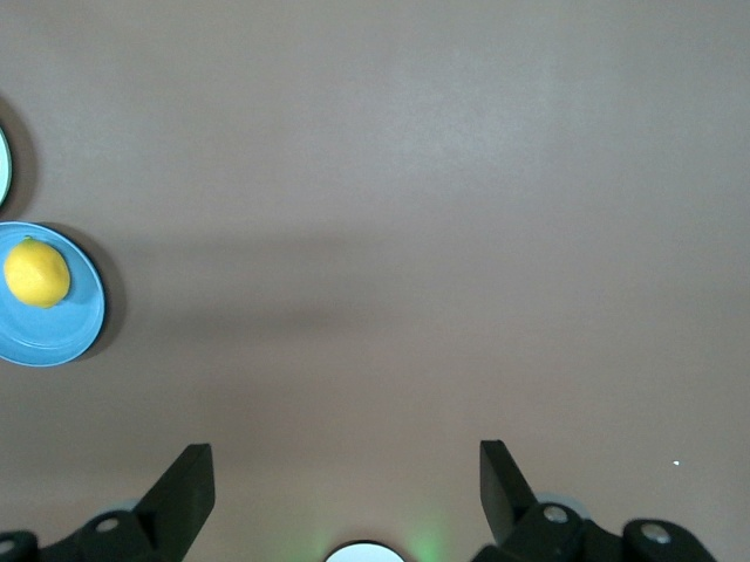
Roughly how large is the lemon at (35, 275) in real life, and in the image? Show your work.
Actual size ≈ 7.1 cm
Endpoints: (15, 296), (58, 253)
Size in the image = √((58 − 15)² + (296 − 253)²) = 61 px
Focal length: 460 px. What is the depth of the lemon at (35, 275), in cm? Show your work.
Depth = focal length × actual size / size in the image = 460 × 7.1 / 61 = 53.5 cm
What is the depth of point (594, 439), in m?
0.668
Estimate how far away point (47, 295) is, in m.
0.566
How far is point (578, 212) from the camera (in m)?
0.587
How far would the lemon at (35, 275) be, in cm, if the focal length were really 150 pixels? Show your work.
Depth = focal length × actual size / size in the image = 150 × 7.1 / 61 = 17.5 cm
